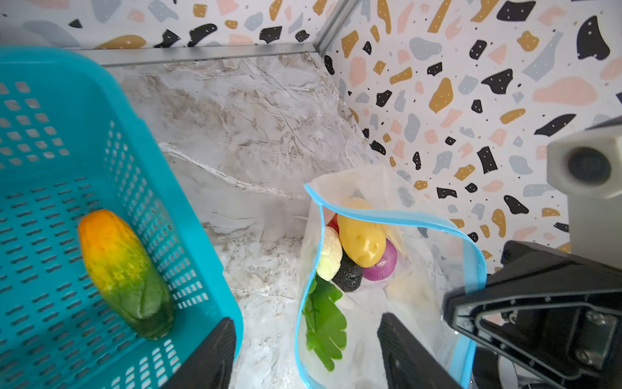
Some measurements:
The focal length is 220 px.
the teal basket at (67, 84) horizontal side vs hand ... left
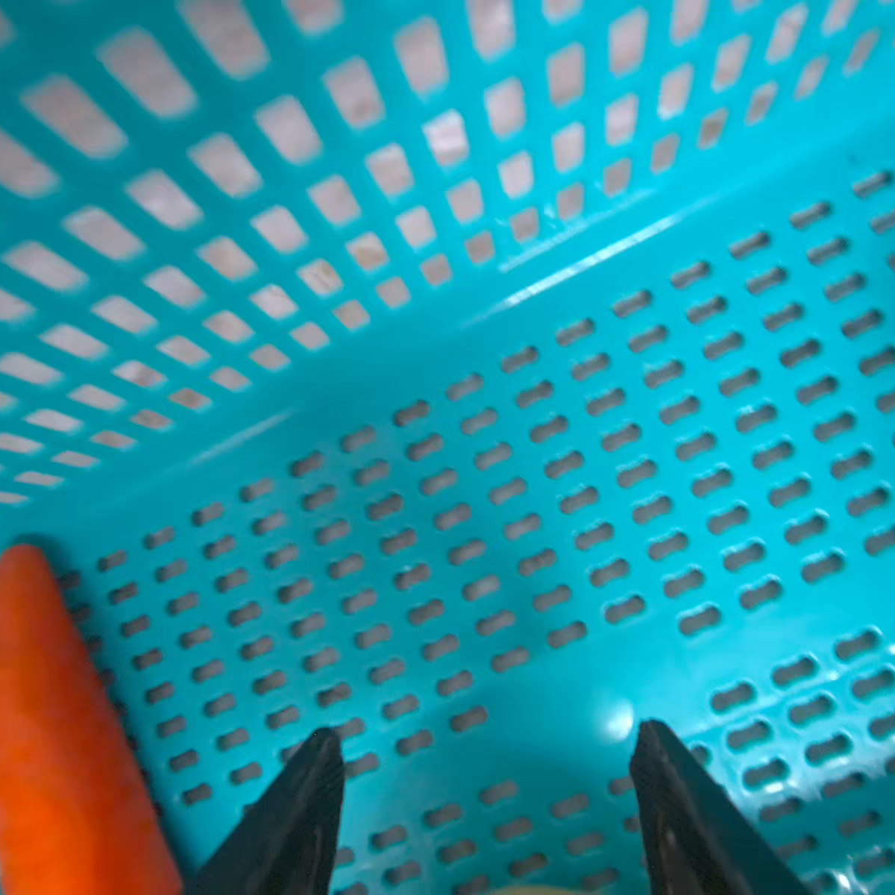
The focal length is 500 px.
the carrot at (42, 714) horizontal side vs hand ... left
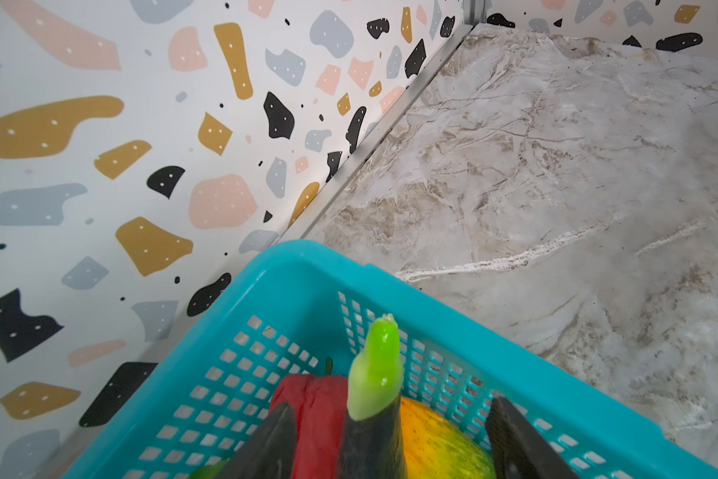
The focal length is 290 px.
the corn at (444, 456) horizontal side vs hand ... right
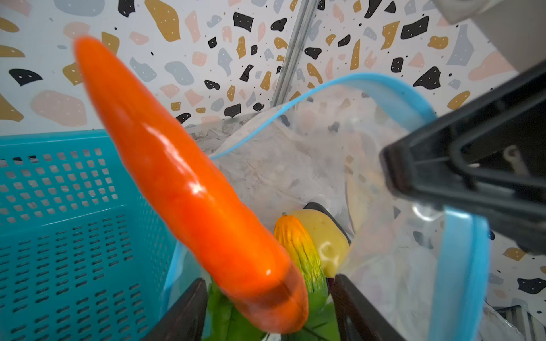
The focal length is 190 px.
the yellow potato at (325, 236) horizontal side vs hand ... right
